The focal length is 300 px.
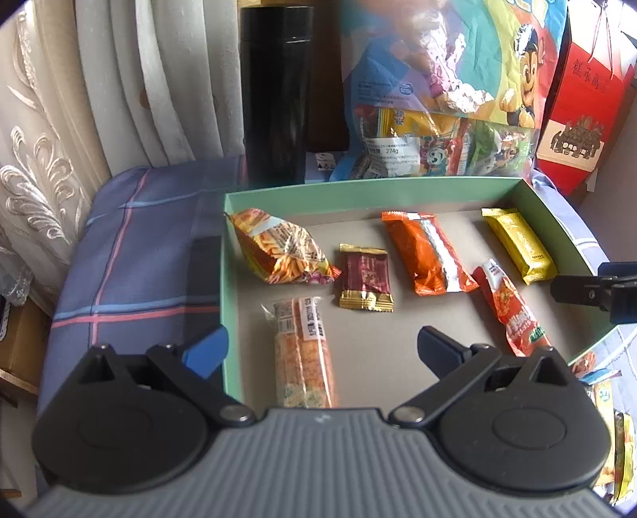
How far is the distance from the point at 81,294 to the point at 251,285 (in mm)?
206

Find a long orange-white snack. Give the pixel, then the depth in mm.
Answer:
(305, 355), 202 mm

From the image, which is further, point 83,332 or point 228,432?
point 83,332

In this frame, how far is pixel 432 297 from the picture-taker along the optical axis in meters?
0.268

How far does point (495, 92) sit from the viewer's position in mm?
284

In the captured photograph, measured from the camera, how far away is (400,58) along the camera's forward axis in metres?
0.263

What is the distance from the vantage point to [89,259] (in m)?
0.283

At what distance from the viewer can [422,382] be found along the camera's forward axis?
218 mm

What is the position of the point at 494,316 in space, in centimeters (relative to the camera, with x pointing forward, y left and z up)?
(25.6, -17.4, -6.0)

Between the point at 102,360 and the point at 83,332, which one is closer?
the point at 102,360

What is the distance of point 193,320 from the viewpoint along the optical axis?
24.6 centimetres

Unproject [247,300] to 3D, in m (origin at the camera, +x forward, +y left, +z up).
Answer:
(0.259, 0.066, -0.040)

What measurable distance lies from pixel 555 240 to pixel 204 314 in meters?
0.404

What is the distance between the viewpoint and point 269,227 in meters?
0.231

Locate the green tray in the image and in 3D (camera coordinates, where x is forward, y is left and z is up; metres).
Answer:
(358, 187), at (0.296, -0.039, 0.070)

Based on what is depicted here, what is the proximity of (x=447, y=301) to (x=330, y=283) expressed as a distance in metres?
0.116

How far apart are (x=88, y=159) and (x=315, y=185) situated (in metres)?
0.369

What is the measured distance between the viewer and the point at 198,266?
0.282 meters

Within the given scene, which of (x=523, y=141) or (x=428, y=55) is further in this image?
(x=523, y=141)
